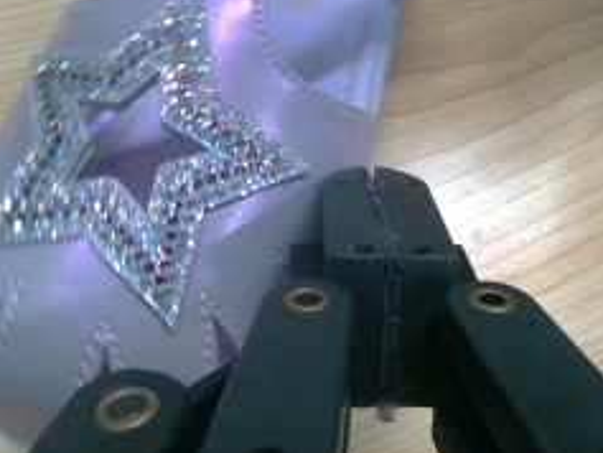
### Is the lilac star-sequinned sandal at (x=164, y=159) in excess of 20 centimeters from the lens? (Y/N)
N

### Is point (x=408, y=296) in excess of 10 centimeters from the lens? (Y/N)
N

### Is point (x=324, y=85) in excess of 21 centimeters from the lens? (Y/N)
N

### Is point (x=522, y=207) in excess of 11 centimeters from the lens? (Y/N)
Y

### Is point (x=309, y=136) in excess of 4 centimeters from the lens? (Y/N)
Y

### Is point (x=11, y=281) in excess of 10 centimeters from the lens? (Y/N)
N

